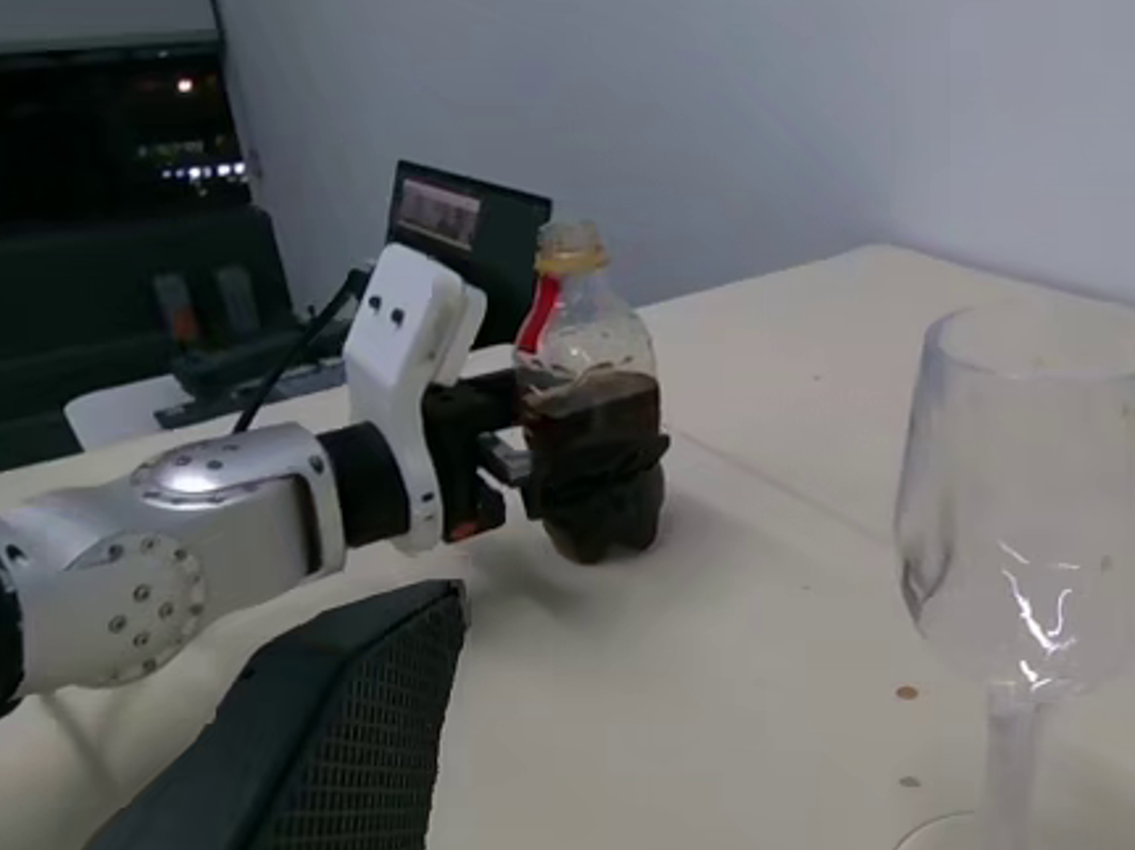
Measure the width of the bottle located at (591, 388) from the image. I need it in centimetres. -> Around 6.1 centimetres
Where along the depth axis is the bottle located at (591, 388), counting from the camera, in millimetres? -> Around 437 millimetres
